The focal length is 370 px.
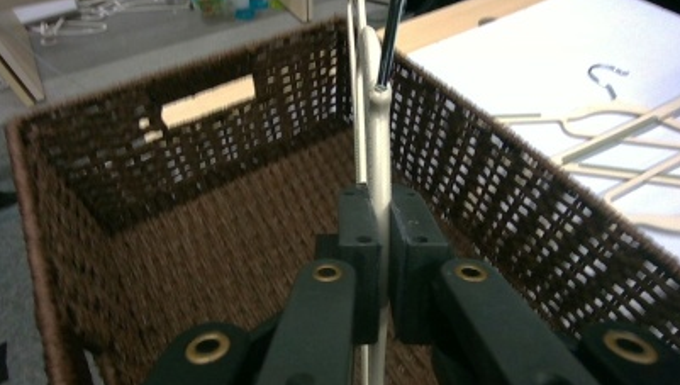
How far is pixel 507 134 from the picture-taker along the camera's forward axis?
22.9cm

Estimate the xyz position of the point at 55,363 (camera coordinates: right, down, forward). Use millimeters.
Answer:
(-113, 68, 148)

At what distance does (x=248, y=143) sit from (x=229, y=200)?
5.8 centimetres

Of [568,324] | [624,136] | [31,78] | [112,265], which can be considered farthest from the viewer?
[31,78]

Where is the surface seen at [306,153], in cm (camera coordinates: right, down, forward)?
(-3.4, -4.0, 37.5)

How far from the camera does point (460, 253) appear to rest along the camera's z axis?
30.5 centimetres

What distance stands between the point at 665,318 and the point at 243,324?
0.258 meters

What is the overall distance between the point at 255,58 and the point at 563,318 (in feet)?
0.999

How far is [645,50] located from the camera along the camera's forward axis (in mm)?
522

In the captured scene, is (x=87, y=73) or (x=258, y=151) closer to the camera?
(x=258, y=151)

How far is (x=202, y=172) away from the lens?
0.342 m

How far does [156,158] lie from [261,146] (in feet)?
0.315

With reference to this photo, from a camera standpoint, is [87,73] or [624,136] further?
[87,73]

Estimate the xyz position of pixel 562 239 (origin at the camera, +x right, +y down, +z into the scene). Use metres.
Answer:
(0.141, 0.030, 0.230)

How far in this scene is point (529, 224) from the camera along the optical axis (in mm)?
248

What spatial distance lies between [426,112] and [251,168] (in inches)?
6.87

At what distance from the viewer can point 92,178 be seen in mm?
284

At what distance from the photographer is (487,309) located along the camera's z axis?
0.061 meters

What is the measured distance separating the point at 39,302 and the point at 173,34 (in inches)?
76.17

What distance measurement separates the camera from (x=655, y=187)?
365 mm

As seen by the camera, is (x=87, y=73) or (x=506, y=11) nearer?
(x=506, y=11)

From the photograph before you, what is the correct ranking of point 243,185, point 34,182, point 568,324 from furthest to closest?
point 243,185 > point 568,324 > point 34,182

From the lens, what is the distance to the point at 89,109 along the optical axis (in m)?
0.252
